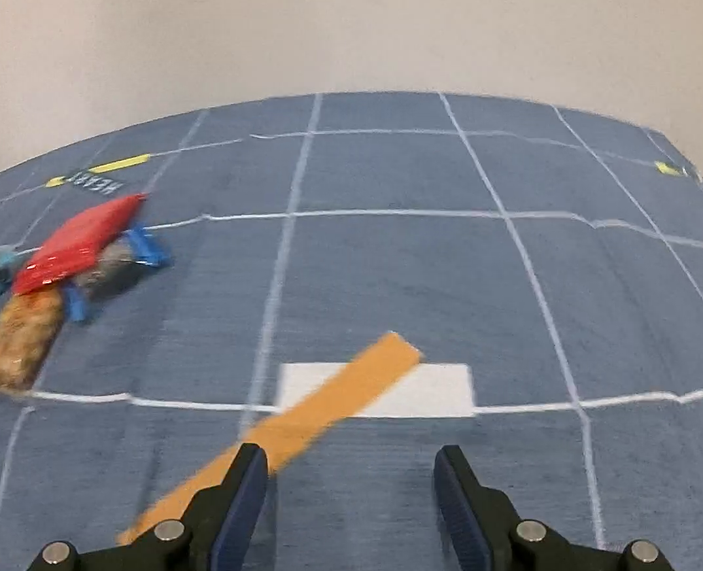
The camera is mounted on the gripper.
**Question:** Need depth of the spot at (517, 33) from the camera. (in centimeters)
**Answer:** 33.7 cm

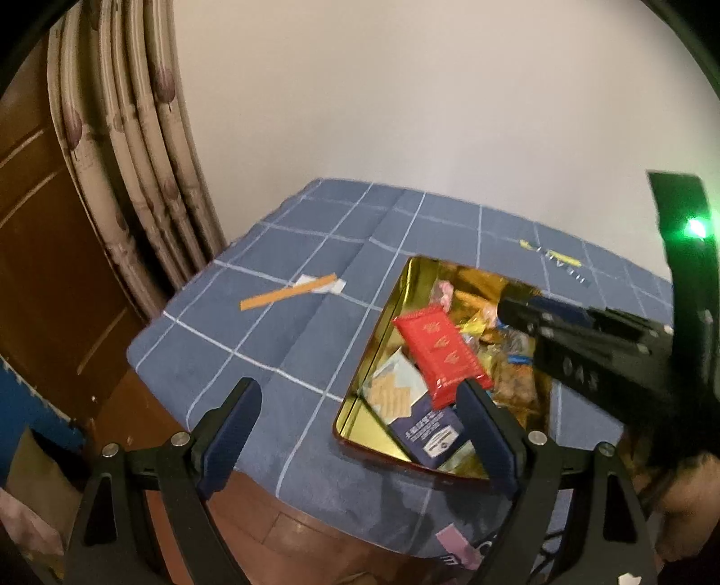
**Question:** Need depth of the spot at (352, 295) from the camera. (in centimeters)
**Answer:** 35.3 cm

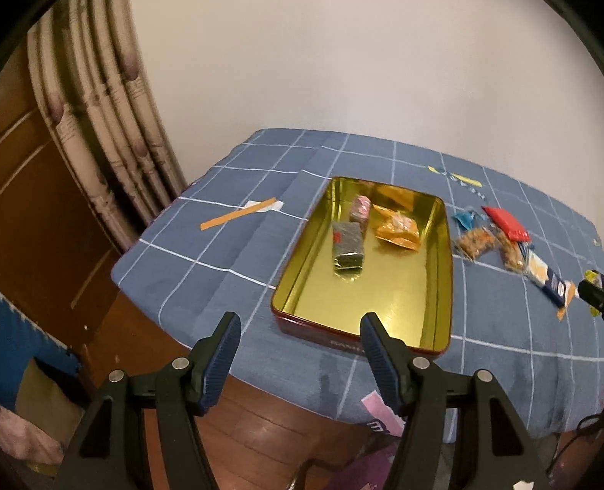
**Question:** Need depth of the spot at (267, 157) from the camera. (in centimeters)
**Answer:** 52.3 cm

